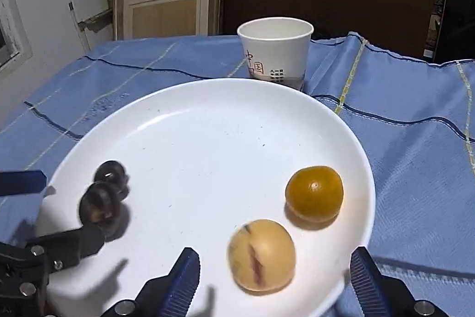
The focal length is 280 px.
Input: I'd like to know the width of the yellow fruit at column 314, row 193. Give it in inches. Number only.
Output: 1.4
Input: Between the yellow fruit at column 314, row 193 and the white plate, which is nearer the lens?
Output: yellow fruit
